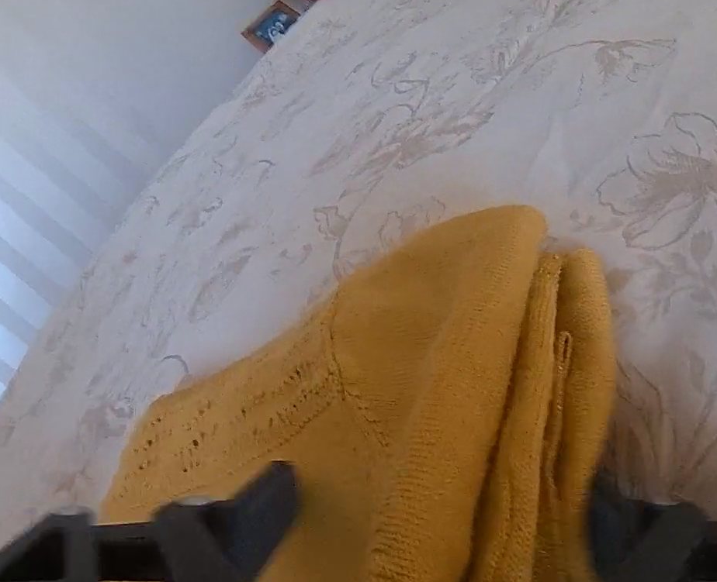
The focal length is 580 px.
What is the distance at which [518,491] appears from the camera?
98 millimetres

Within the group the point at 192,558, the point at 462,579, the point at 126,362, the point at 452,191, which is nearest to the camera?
the point at 192,558

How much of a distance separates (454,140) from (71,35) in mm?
1460

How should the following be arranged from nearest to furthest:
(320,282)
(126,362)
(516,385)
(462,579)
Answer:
1. (462,579)
2. (516,385)
3. (320,282)
4. (126,362)

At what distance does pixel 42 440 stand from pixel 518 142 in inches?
20.57

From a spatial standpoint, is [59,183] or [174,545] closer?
[174,545]

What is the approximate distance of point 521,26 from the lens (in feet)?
1.022

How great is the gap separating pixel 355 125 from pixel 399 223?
16.2 centimetres

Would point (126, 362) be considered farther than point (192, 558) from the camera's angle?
Yes

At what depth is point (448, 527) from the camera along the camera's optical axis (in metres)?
0.095

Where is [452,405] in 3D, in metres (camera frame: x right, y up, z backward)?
(0.018, -0.022, -0.108)

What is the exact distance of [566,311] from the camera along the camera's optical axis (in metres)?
0.132

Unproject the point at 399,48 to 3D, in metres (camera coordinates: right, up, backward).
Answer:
(0.030, 0.208, -0.461)

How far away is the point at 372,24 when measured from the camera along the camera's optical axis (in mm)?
628

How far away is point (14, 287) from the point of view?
1298 millimetres

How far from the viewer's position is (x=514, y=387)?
11.3 centimetres

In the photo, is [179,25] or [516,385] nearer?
[516,385]

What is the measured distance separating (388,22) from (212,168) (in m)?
0.261

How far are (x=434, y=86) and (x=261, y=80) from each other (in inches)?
20.82

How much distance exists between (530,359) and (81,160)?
4.926 ft

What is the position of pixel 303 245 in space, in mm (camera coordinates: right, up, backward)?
(-30, 24, -306)

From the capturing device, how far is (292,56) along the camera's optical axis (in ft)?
2.560

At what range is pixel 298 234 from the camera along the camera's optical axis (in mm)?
323
